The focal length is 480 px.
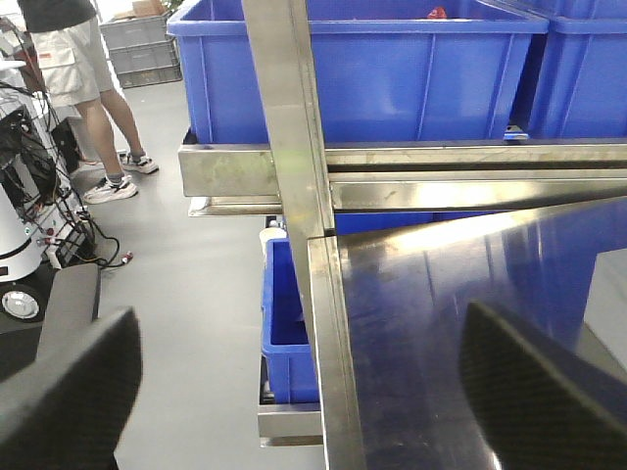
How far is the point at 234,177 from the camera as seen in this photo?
63.6 centimetres

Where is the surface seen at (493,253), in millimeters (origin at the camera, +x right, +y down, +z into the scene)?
(218, 45, 556)

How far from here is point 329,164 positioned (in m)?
0.631

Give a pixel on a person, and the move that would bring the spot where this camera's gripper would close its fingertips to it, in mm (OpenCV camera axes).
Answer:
(69,59), offset (-1029, -714, 2028)

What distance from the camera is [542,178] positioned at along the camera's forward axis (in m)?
0.630

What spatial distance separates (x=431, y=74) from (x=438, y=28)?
0.208ft

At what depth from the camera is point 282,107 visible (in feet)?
1.847

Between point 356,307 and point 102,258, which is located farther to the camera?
point 102,258

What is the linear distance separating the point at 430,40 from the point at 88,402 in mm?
605

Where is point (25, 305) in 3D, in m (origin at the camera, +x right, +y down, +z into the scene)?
(-0.982, 0.323, 1.731)

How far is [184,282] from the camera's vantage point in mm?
1892

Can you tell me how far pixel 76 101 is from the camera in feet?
7.442

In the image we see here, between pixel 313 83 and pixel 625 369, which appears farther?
pixel 313 83

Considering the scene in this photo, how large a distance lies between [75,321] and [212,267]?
3.924ft

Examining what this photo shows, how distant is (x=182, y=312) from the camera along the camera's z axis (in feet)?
5.739

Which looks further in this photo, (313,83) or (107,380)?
(313,83)

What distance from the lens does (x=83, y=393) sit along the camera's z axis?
7.8 cm

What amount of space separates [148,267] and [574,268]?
1.759 metres
